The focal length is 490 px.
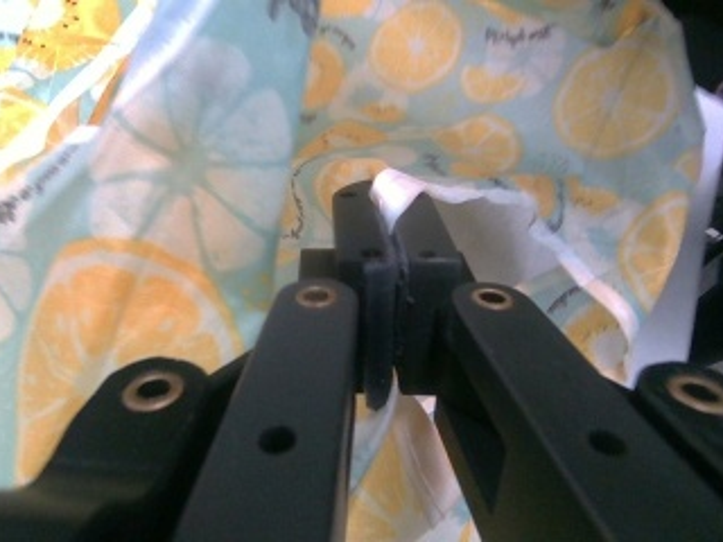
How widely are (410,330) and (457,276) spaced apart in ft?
0.04

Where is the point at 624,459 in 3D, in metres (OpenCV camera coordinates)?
(0.026, 0.019, 0.050)

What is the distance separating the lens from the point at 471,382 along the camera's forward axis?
7.1 centimetres

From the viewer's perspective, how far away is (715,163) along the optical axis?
14.20 inches

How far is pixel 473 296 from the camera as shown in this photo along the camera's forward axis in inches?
3.11

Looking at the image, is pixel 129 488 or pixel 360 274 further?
pixel 360 274

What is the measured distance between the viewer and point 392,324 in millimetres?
85

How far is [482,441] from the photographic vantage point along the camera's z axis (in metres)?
0.08

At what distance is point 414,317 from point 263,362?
32 mm

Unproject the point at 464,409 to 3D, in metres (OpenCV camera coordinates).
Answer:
(0.017, 0.023, 0.081)

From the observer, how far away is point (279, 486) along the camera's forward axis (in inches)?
1.89

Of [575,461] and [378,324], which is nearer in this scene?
[575,461]

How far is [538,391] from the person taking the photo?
5.8cm

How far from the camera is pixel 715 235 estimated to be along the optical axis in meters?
0.34

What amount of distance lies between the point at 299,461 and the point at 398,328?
0.128 feet

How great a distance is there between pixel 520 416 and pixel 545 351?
1.3 cm
